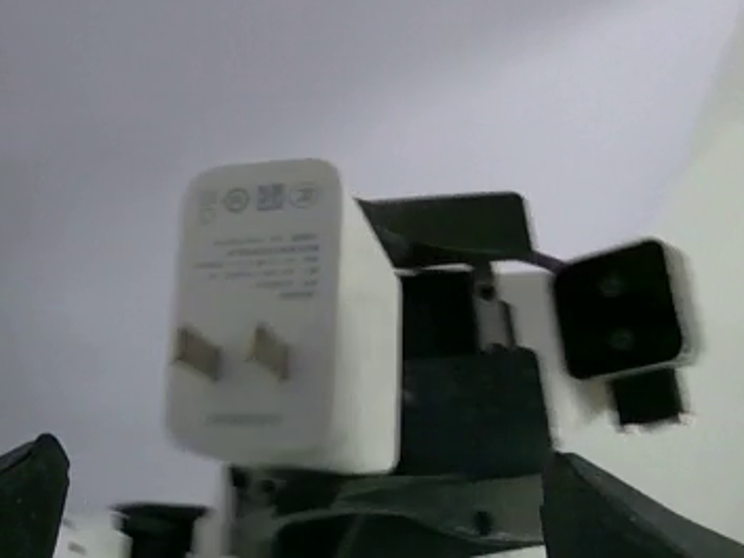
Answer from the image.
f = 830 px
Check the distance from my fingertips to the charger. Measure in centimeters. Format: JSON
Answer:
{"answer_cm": 2.9}
